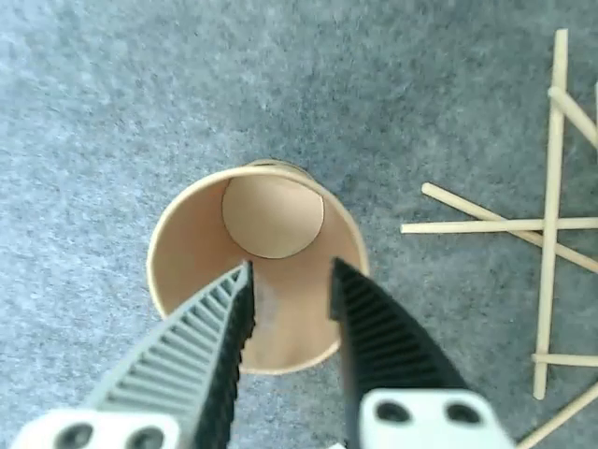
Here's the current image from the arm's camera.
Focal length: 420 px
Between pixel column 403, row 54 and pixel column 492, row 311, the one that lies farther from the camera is pixel column 492, row 311.
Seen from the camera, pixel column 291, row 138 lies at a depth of 210 millimetres.
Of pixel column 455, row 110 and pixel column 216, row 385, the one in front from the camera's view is pixel column 216, row 385.
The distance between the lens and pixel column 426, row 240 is 224 millimetres.
